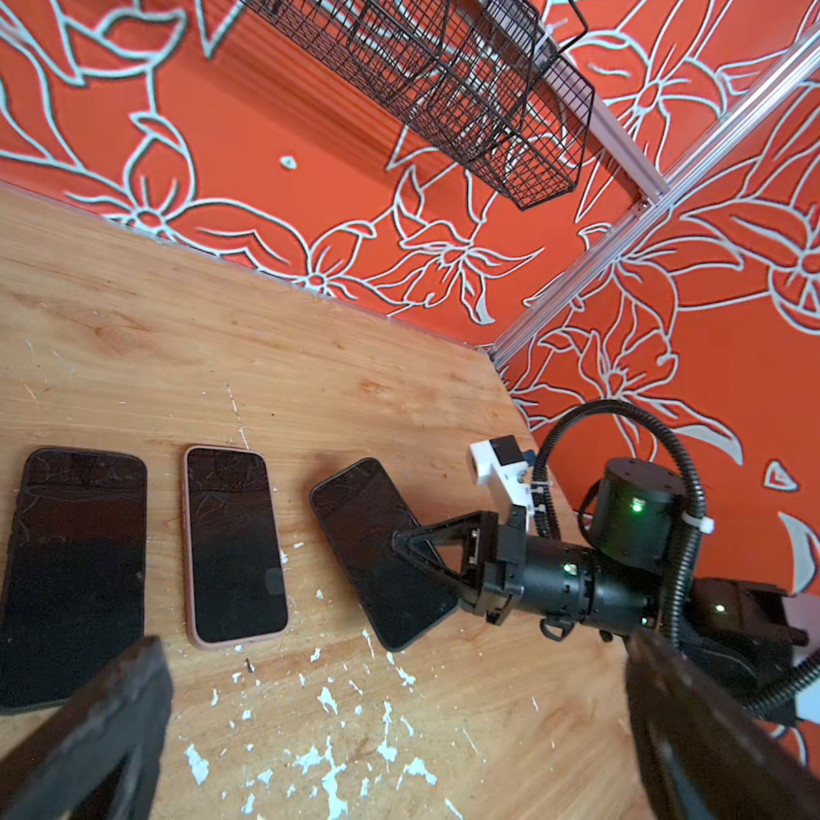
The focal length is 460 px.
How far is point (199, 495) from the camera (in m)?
0.365
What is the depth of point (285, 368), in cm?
53.5
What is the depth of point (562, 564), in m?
0.352
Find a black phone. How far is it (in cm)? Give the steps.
Location: (352, 522)
Edge pixels: (337, 473), (426, 630)
Apparent size = sqrt((426 - 337)**2 + (630 - 473)**2) = 180 px
True size ~ 15.2 cm
Distance from the camera = focal length * true size / apparent size = 460 * 15.2 / 180 = 38.8 cm
